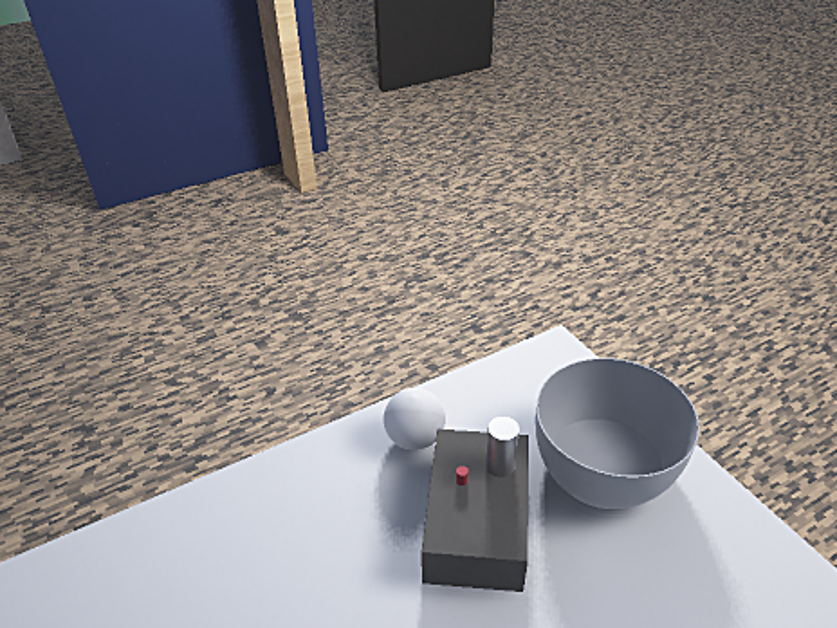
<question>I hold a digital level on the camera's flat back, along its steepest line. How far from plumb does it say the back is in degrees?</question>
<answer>39</answer>
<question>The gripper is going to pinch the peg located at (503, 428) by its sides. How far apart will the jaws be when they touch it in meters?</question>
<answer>0.024</answer>
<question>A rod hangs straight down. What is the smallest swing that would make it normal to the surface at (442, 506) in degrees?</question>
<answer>0</answer>
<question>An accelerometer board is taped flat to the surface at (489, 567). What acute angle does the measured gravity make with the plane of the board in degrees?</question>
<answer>1</answer>
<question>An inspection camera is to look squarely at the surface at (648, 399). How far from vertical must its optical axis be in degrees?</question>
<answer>78</answer>
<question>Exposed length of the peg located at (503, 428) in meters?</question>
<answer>0.047</answer>
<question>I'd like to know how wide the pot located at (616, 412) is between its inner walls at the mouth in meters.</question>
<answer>0.133</answer>
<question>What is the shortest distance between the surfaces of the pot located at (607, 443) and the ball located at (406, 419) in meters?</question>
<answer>0.082</answer>
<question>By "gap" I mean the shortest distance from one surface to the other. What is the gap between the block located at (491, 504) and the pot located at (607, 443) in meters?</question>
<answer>0.007</answer>
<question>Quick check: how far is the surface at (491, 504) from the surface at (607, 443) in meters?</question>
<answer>0.155</answer>
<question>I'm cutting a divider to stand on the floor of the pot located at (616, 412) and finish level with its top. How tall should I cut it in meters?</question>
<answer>0.064</answer>
